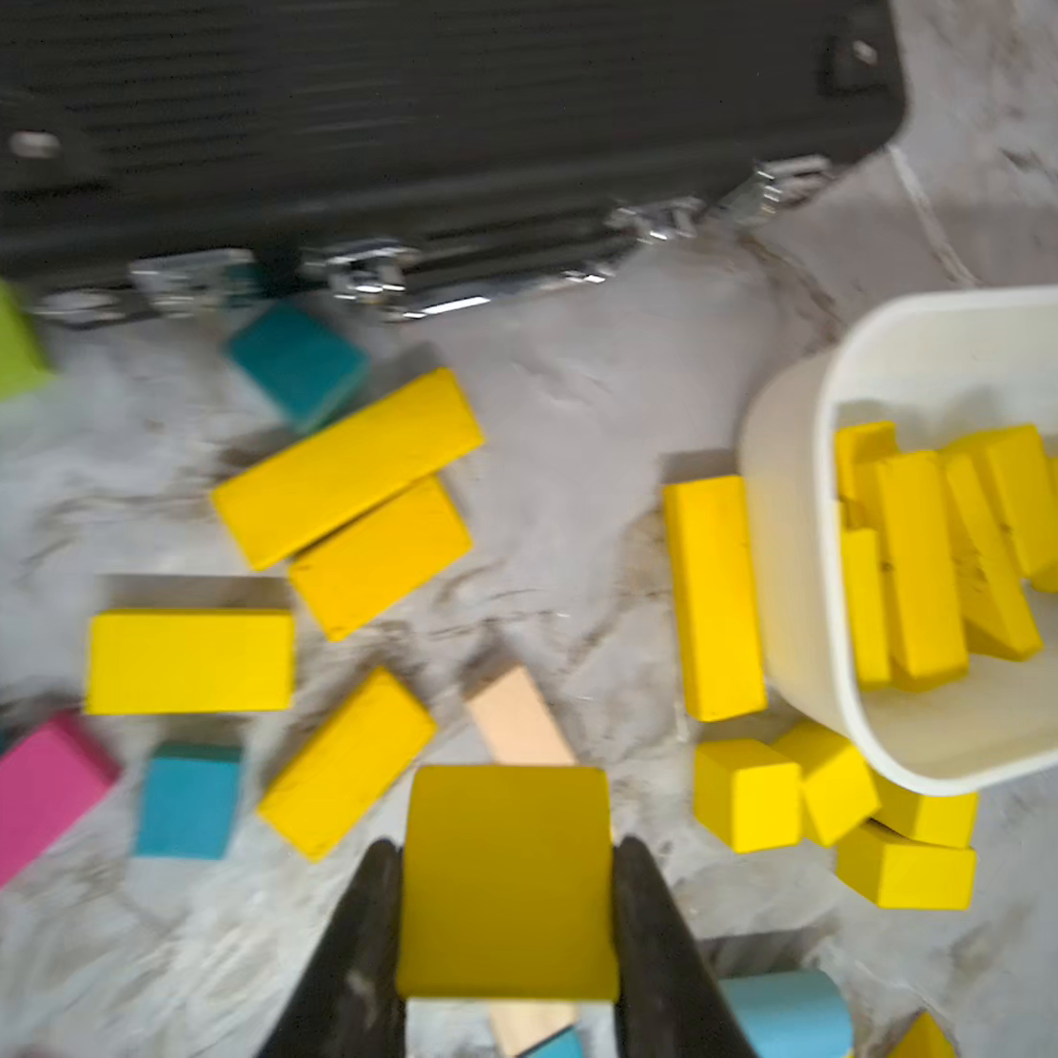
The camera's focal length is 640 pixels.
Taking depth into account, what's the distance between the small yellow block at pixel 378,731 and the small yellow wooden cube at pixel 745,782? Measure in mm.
I'd say 138mm.
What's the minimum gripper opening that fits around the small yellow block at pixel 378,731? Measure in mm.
31mm wide.
